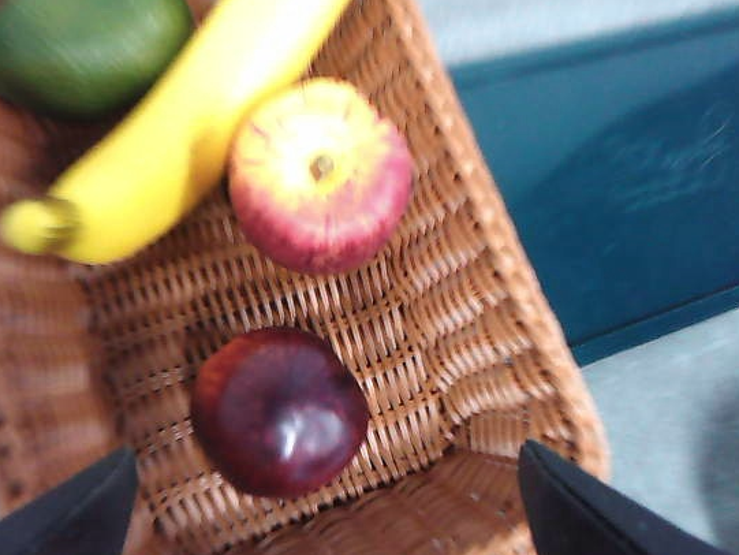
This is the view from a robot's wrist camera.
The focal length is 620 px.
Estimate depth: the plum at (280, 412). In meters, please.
approx. 0.199 m

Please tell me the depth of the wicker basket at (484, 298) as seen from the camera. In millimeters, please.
approx. 245 mm

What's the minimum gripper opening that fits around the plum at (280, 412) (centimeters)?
approx. 5.5 cm

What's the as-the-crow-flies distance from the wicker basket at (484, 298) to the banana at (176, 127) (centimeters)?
approx. 13.5 cm

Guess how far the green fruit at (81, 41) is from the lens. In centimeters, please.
approx. 23.2 cm

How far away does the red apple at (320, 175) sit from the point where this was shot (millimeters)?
approx. 220 mm

